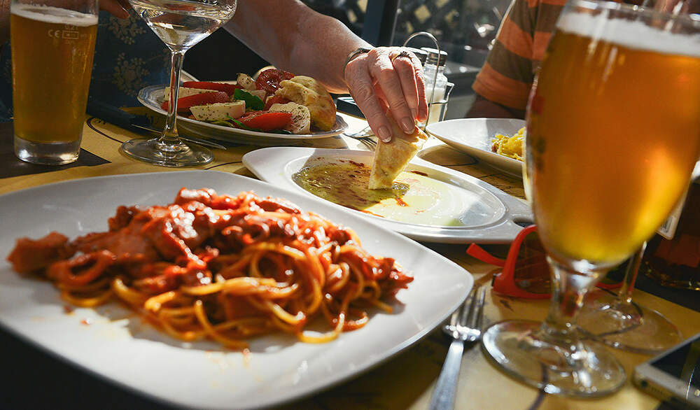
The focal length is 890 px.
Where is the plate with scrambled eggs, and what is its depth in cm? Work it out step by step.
Pixel: (486, 140)
Edges: (429, 124), (523, 151)
Span in the image = sqrt((523 - 429)**2 + (151 - 124)**2) = 98 px
Physical span ~ 10.2 cm
Depth = focal length * physical span / span in the image = 890 * 10.2 / 98 = 92.6 cm
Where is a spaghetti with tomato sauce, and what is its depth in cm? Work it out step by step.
Pixel: (220, 269)
Edges: (10, 255), (411, 280)
Span in the image = sqrt((411 - 10)**2 + (280 - 255)**2) = 402 px
Physical span ~ 21.8 cm
Depth = focal length * physical span / span in the image = 890 * 21.8 / 402 = 48.3 cm
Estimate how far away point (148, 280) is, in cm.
46.5
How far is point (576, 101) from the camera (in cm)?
44.7
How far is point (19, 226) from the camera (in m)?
0.499
